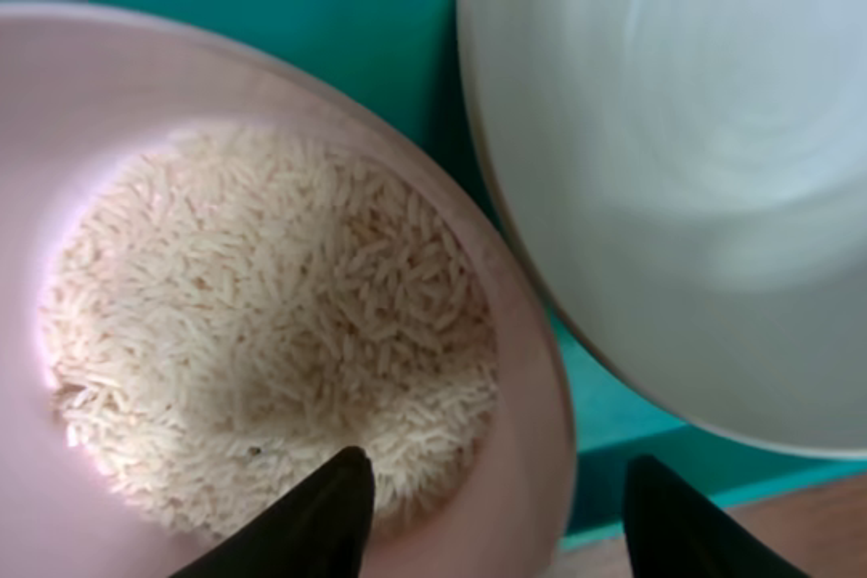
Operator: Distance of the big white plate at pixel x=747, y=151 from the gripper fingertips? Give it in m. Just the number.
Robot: 0.082
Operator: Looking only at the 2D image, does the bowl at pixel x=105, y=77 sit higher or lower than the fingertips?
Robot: higher
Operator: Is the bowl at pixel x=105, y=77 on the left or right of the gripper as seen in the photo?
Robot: left
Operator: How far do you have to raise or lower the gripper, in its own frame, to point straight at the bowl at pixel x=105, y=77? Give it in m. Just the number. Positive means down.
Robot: -0.067
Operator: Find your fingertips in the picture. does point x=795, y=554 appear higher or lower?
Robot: lower
